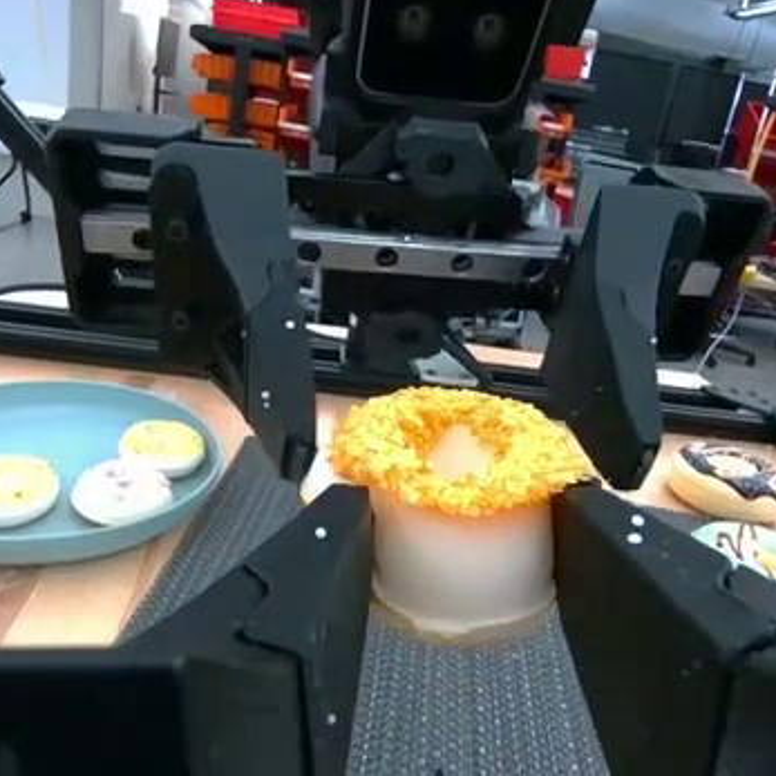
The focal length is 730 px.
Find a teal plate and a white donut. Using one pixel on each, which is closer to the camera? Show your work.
Teal plate: pixel (61, 421), depth ≈ 45.3 cm
White donut: pixel (121, 495), depth ≈ 36.1 cm
Depths: 36.1 < 45.3
Closer: white donut
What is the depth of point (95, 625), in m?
0.303
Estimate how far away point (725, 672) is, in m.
0.060
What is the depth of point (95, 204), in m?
0.179
